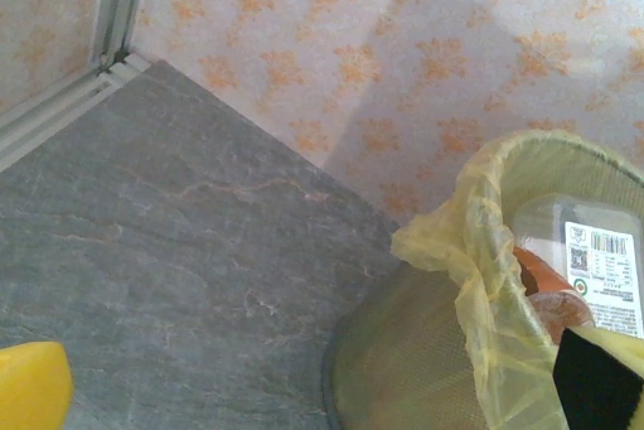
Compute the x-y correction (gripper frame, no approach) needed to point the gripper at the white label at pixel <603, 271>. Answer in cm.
right 21.8; down 15.5
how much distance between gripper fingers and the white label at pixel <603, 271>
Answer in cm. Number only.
35.4
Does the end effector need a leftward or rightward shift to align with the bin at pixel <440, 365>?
right
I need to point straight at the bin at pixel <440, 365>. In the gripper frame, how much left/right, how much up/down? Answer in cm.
right 9.0; down 19.4
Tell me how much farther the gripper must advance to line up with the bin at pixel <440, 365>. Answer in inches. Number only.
7.0
